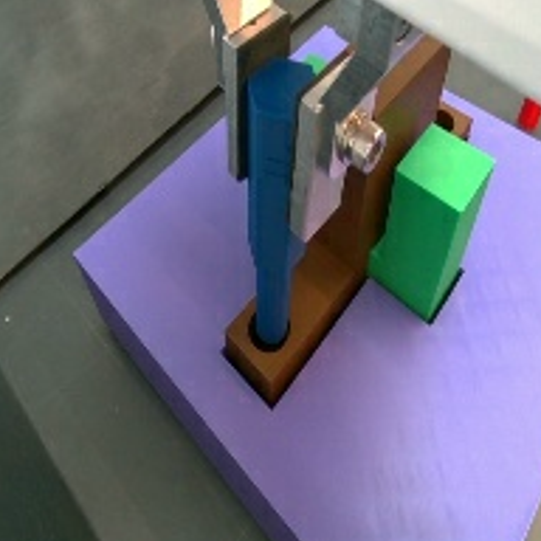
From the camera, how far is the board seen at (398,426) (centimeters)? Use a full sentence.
From the lens, the board seen at (398,426) is about 19 centimeters away.
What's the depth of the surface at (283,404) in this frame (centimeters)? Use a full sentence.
The surface at (283,404) appears at a camera distance of 20 centimeters.
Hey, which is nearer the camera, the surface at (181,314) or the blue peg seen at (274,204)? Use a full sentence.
The surface at (181,314) and the blue peg seen at (274,204) differ in depth, and the closer of them is the blue peg seen at (274,204).
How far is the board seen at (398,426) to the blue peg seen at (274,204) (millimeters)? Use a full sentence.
A straight line from the board seen at (398,426) to the blue peg seen at (274,204) would be 95 millimeters long.
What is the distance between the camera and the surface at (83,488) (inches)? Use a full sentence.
Measured from the camera, the surface at (83,488) is 9 inches away.
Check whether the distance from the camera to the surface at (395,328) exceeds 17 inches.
no
